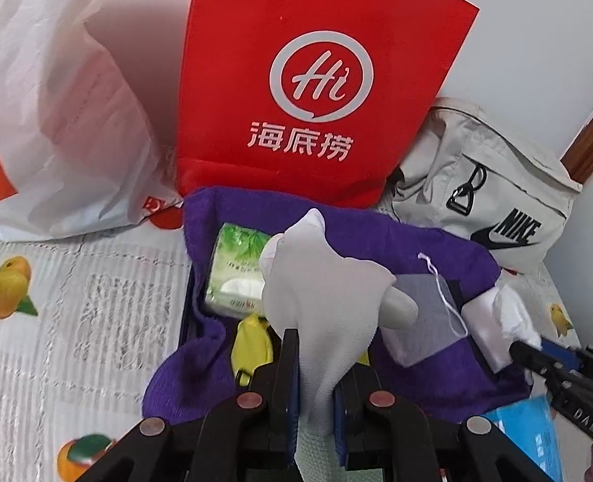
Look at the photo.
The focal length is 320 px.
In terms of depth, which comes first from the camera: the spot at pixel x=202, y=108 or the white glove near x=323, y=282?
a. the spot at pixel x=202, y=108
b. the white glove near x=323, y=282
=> b
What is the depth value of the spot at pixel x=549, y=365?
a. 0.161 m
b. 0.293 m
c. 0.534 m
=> a
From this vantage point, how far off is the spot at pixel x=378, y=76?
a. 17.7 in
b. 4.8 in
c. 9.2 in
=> c
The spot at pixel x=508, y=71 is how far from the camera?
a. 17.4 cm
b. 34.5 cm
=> b
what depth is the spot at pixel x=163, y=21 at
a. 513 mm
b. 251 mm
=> b
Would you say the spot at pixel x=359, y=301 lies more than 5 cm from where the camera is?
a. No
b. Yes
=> b
